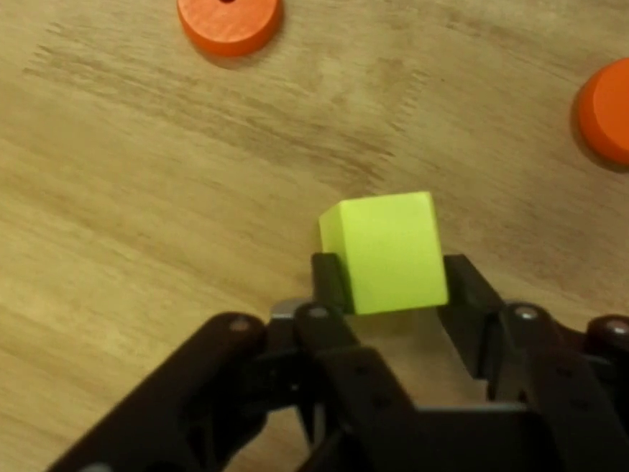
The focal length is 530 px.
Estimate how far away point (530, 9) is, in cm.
19.3
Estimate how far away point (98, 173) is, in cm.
18.7
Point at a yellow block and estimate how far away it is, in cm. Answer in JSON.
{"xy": [391, 242], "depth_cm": 15.4}
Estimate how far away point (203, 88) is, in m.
0.19
